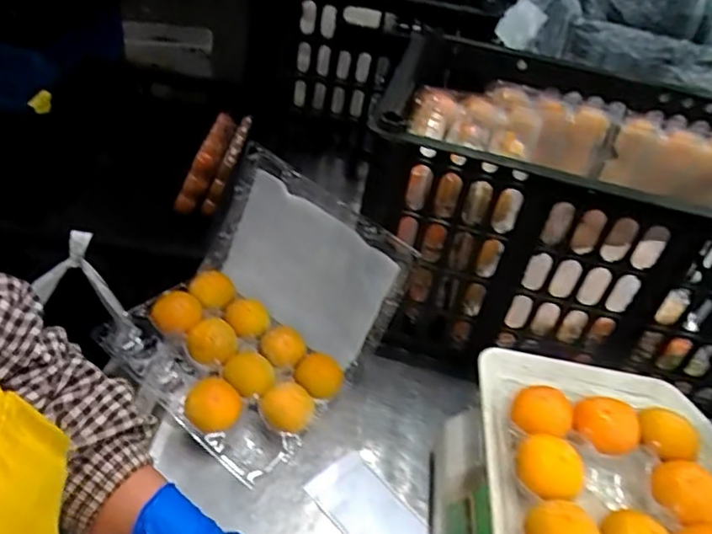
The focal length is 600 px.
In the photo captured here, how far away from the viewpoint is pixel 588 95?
78.4 cm

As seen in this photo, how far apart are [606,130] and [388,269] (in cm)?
37.6

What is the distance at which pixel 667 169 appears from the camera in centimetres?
79.5

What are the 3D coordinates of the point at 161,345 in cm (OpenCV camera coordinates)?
(-20.1, 8.1, 61.7)

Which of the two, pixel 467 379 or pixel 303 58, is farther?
pixel 303 58

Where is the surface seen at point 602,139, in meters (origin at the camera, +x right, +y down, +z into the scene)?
(0.320, -0.166, 0.774)

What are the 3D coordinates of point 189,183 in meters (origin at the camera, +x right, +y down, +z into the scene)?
(-0.318, -0.160, 1.142)

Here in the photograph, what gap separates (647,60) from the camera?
37.64 inches

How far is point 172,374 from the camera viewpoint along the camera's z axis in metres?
0.61

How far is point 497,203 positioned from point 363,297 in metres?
0.16

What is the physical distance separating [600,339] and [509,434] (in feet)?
0.75

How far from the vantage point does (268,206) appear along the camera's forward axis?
64.8 cm

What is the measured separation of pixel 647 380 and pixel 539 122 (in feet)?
1.08

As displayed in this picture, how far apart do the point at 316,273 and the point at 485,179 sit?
19.9 centimetres

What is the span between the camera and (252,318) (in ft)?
2.17

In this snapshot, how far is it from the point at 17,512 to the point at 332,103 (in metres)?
0.78

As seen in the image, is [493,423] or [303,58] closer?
[493,423]

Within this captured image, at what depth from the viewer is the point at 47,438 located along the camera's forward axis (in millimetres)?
273

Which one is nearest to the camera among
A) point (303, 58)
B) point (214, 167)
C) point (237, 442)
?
point (237, 442)

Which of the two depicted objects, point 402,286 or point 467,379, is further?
point 467,379

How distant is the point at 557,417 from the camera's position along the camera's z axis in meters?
0.48

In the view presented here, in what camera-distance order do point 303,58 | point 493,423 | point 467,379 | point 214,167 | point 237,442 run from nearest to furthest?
point 493,423 < point 237,442 < point 467,379 < point 303,58 < point 214,167

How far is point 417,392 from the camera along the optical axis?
684 mm
